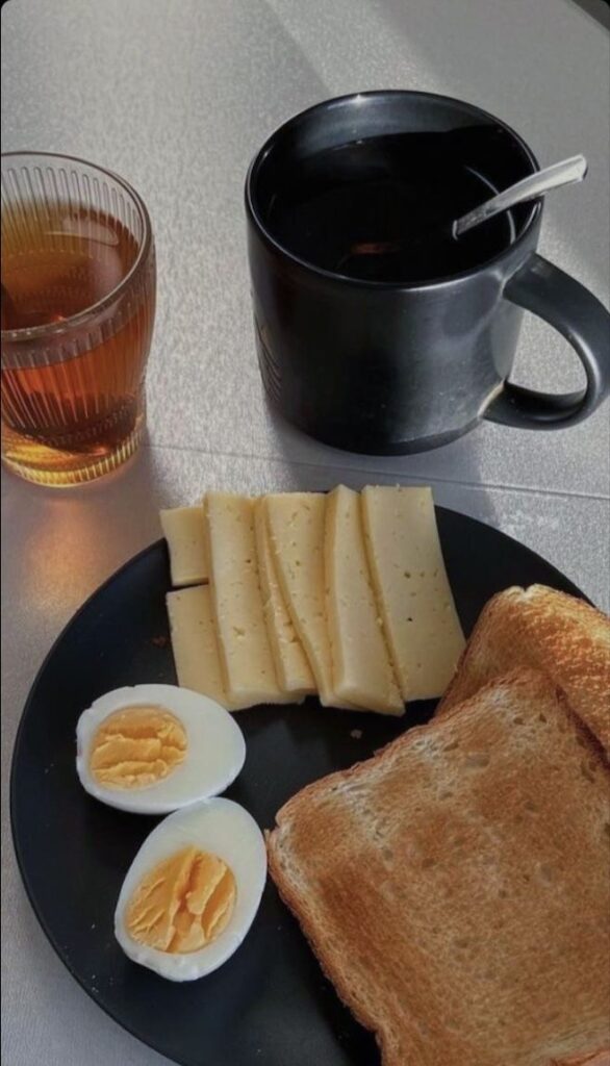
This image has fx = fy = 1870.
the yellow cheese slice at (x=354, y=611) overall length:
7.2 centimetres
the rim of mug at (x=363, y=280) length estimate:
9.4 centimetres
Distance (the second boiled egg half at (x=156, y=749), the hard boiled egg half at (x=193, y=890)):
5.0 centimetres
